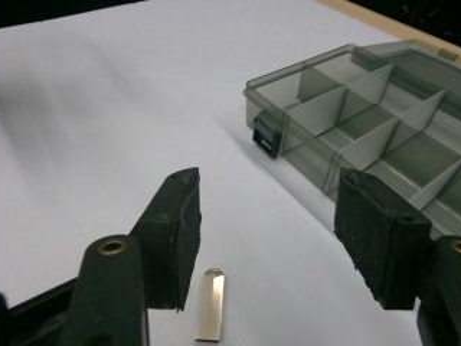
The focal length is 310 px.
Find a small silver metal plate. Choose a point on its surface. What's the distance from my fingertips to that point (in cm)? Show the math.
Where the fingertips would meet: at (266, 190), depth ≈ 11.2 cm
Small silver metal plate: at (213, 280), depth ≈ 17.6 cm
Forward = object depth - fingertip depth = 17.6 - 11.2 = 6.4 cm
Right of the fingertips ≈ -2.4 cm
Down from the fingertips ≈ 5.4 cm
Total distance = √(forward² + right² + down²) = √(6.4² + (-2.4)² + 5.4²) = 8.7 cm
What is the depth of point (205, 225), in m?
0.205
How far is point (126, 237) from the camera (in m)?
0.069
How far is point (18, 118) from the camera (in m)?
0.274
